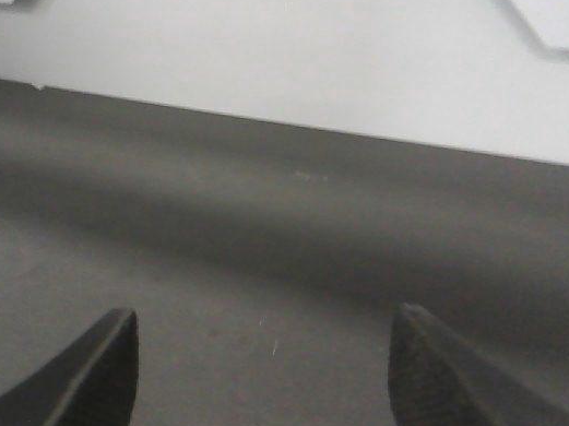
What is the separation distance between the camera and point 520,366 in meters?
0.339

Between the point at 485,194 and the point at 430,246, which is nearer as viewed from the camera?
the point at 430,246

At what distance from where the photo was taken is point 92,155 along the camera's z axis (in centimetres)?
61.8

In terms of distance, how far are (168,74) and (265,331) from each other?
0.530 metres

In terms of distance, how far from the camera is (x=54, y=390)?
8.2 cm

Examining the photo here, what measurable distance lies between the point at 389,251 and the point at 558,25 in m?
0.310

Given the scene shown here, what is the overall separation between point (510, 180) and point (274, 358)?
0.373 meters

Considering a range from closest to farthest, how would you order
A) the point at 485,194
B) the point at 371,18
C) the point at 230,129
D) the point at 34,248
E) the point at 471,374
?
the point at 471,374 → the point at 34,248 → the point at 485,194 → the point at 371,18 → the point at 230,129

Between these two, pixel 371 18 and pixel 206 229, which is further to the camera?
pixel 371 18

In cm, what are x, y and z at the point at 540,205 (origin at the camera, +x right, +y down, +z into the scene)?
(24.6, -0.7, 53.5)

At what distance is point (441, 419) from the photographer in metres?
0.095

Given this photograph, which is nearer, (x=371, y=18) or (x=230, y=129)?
(x=371, y=18)

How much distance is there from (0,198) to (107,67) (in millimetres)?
368

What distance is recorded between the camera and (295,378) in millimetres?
318

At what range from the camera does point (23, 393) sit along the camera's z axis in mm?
80

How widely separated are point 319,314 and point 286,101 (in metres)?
0.416

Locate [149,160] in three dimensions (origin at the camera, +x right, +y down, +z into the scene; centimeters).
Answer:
(-15.2, -6.0, 61.0)

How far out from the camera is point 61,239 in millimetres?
448

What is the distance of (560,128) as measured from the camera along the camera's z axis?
615 mm

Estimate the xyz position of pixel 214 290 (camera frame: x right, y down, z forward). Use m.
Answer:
(-0.050, 0.056, 0.393)

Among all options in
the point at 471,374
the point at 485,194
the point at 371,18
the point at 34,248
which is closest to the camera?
the point at 471,374

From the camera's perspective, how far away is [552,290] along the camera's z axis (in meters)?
0.414

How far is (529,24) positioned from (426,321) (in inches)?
21.61
